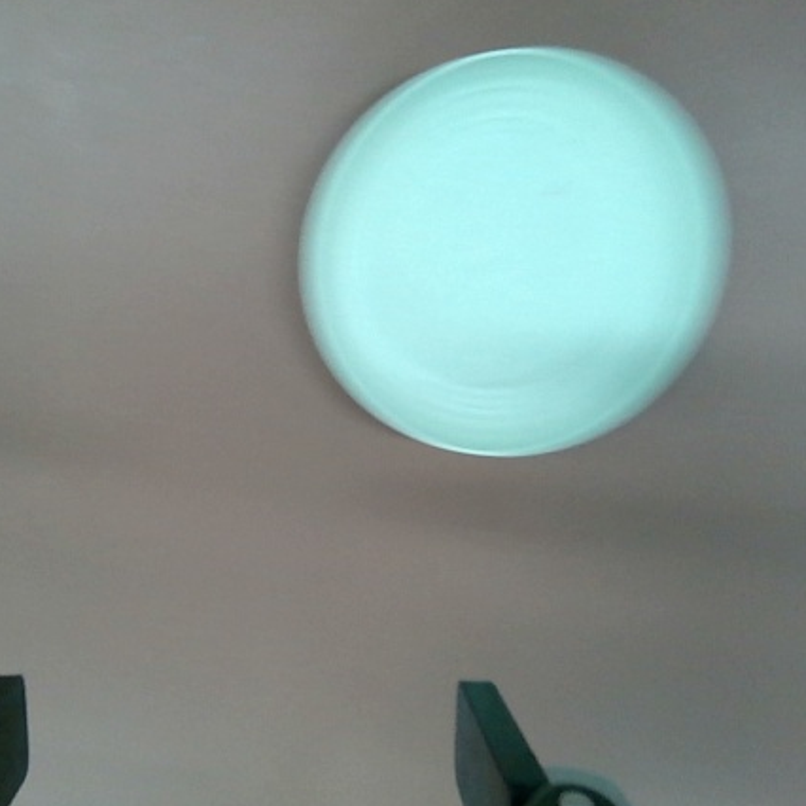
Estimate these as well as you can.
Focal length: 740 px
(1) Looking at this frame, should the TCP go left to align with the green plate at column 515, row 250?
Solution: no
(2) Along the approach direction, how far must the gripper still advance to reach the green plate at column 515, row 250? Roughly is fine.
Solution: Something like 0.28 meters.
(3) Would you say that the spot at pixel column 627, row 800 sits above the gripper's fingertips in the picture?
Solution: No.
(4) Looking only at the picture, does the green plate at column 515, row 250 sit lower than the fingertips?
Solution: No.
